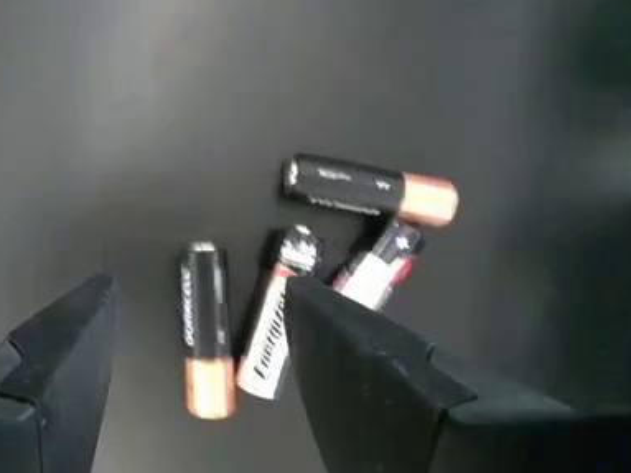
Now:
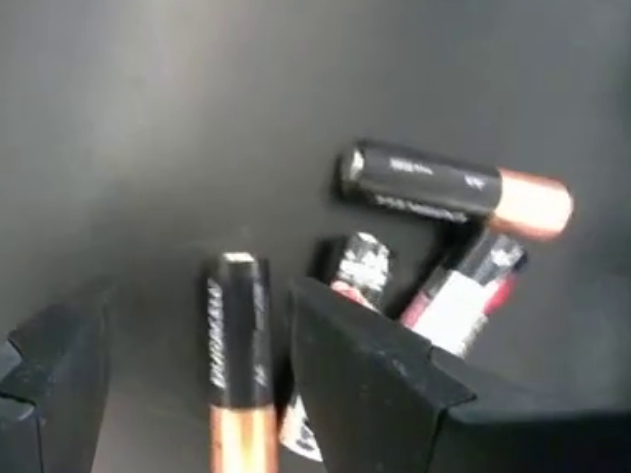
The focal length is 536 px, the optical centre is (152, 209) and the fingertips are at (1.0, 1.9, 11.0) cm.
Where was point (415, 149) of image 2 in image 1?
[339, 160]
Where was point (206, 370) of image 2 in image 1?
[180, 331]
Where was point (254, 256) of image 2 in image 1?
[215, 246]
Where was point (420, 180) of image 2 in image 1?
[342, 185]
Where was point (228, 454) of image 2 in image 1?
[198, 394]
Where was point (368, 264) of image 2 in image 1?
[301, 250]
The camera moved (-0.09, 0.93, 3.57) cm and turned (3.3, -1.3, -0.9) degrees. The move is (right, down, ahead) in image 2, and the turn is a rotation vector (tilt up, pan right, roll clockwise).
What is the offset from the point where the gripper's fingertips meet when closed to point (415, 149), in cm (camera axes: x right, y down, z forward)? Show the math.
In image 1: (339, 160)
Lens distortion: small
Without the rotation = (339, 160) rotated by (-3.3, 1.3, 0.9) degrees = (353, 194)
Disparity in x = 353 - 415 = -62 px
Pixels from centre = 353 - 152 = 201 px
Depth = (focal length * move right - pixels from centre * move ahead) / disparity = (536 * (-0.09) - 201 * 3.57) / (-62) = (-48.24 - 717.57) / (-62) = -765.81 / (-62) = 12.4 cm
Right of the camera = (x - centre x) * depth / focal length = (415 - 152) * 12.4 / 536 = 6.1 cm
Down from the camera = (y - centre y) * depth / focal length = (149 - 209) * 12.4 / 536 = -1.4 cm
From the fingertips = (right, down, depth) - fingertips = (6.1, -1.4, 12.4) - (1.0, 1.9, 11.0) = (5.1, -3.3, 1.4) cm
Between the fingers? no
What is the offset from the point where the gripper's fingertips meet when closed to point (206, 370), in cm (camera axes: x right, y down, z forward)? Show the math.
In image 1: (180, 331)
Lens distortion: small
Without the rotation = (180, 331) rotated by (-3.3, 1.3, 0.9) degrees = (191, 365)
Disparity in x = 191 - 206 = -15 px
Pixels from centre = 191 - 152 = 39 px
Depth = (focal length * move right - pixels from centre * move ahead) / disparity = (536 * (-0.09) - 39 * 3.57) / (-15) = (-48.24 - 139.23) / (-15) = -187.47 / (-15) = 12.5 cm
Right of the camera = (x - centre x) * depth / focal length = (206 - 152) * 12.5 / 536 = 1.3 cm
Down from the camera = (y - centre y) * depth / focal length = (370 - 209) * 12.5 / 536 = 3.8 cm
From the fingertips = (right, down, depth) - fingertips = (1.3, 3.8, 12.5) - (1.0, 1.9, 11.0) = (0.3, 1.9, 1.5) cm
Between the fingers? no
